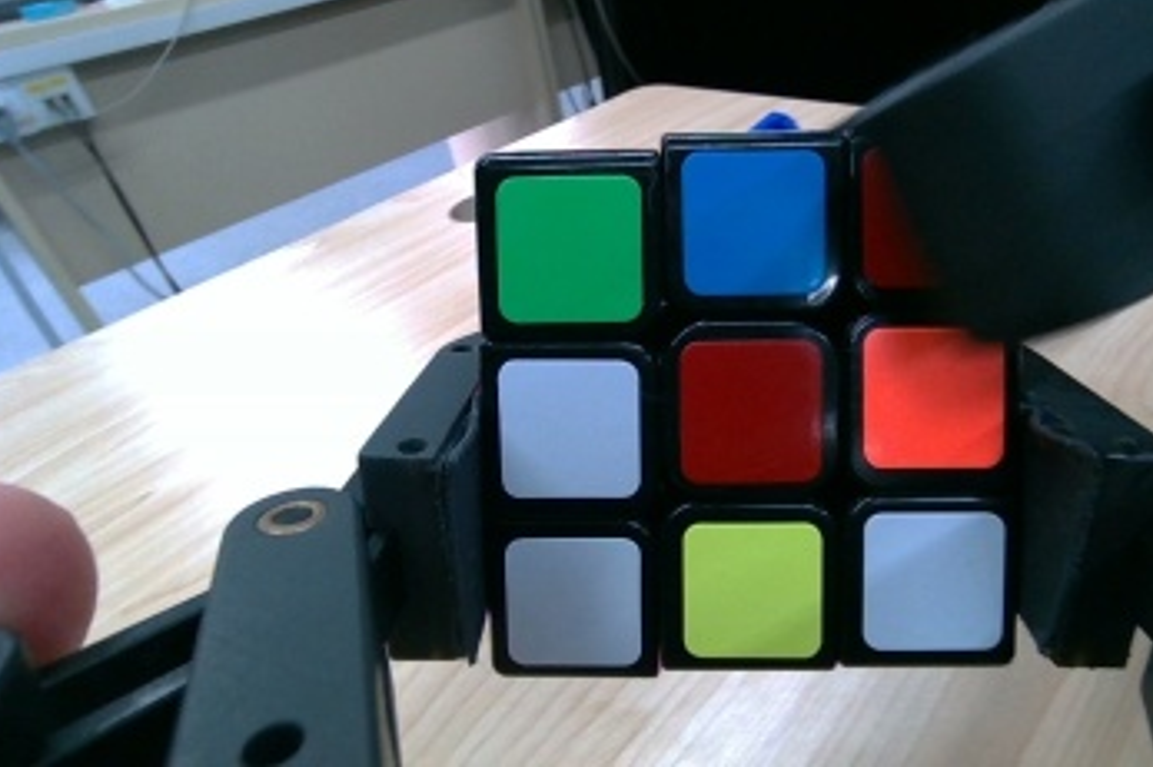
Compared to 5 in, is the colour cube near [749, 483] wider?
A: Yes B: No
Answer: B
Give me the depth of the colour cube near [749, 483].
A: 6.8 in B: 3.3 in
Answer: B
